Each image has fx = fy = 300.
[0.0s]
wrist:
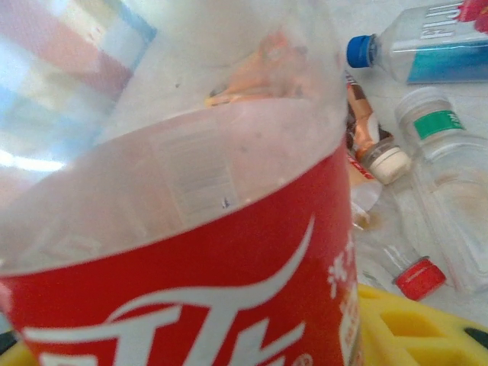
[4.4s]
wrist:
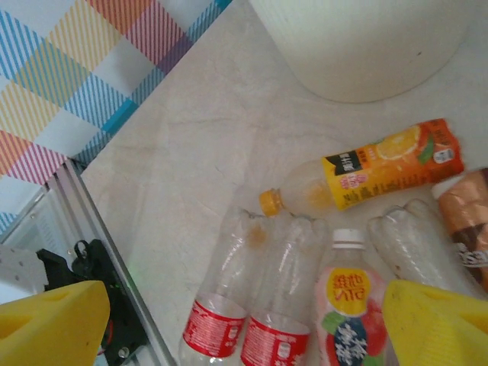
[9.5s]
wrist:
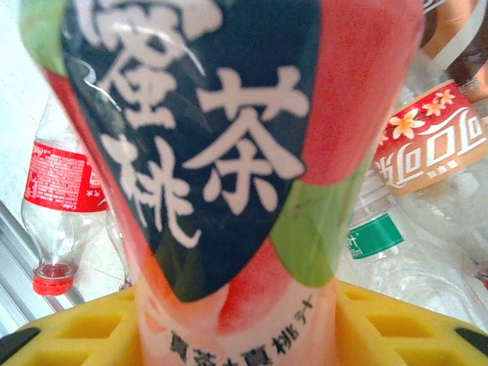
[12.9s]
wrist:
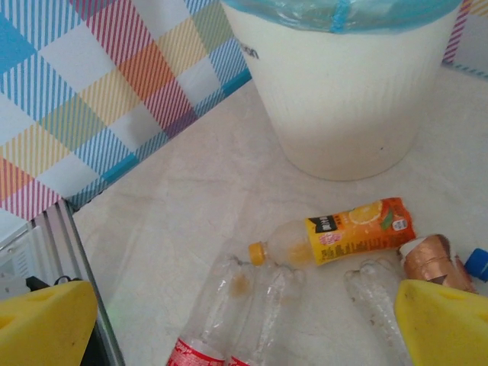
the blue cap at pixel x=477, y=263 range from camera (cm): 31
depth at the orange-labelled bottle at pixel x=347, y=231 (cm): 36
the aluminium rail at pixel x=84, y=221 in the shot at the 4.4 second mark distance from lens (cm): 54
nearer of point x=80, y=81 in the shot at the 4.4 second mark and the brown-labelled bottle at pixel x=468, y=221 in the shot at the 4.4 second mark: brown-labelled bottle at pixel x=468, y=221 in the shot at the 4.4 second mark
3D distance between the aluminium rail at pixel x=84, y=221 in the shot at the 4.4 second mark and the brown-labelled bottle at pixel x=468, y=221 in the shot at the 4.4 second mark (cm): 56
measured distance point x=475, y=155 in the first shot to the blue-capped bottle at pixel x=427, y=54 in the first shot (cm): 9
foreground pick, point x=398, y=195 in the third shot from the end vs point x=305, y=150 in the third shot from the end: point x=398, y=195 in the third shot from the end
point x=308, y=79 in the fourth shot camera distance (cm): 29
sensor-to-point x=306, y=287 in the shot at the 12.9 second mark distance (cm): 39
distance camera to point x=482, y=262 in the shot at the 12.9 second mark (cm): 31
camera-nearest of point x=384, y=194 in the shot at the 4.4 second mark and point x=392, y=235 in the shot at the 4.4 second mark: point x=392, y=235 in the shot at the 4.4 second mark
